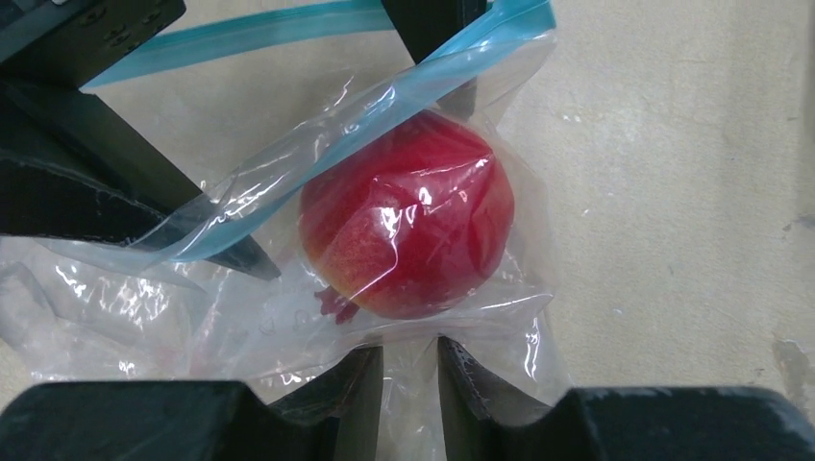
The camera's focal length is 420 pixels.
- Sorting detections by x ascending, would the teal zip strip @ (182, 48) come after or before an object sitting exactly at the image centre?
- before
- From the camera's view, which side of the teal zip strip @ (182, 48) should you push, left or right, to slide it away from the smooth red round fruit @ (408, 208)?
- right
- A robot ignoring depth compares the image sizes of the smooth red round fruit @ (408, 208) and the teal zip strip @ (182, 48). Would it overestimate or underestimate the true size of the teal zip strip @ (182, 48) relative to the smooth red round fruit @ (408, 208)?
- underestimate
